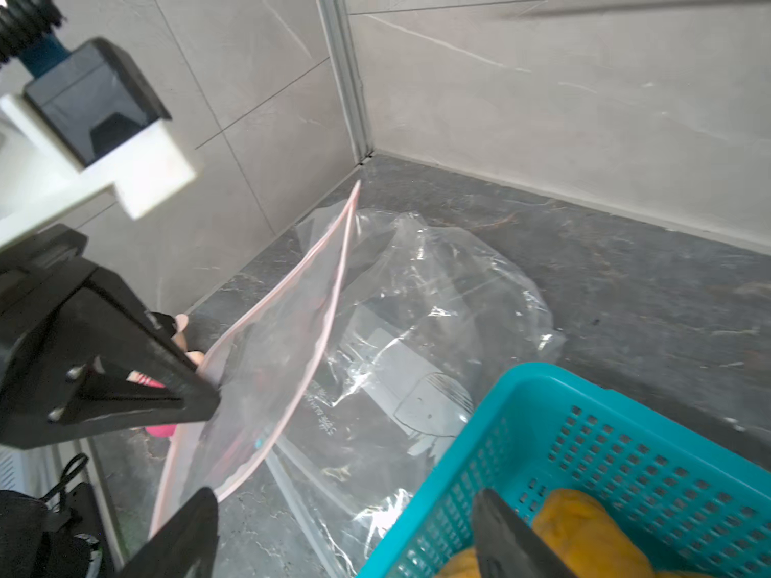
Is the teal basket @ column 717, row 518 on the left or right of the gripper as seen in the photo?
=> Right
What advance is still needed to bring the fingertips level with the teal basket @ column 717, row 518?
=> 7.9 cm
